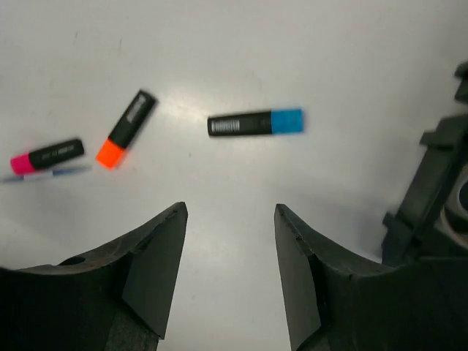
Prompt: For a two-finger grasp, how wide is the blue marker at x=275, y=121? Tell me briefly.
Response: About 2.4 centimetres.

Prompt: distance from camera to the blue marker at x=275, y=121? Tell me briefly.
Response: Somewhere near 30.3 centimetres.

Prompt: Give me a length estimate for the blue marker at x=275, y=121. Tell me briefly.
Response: It's 10.4 centimetres long.

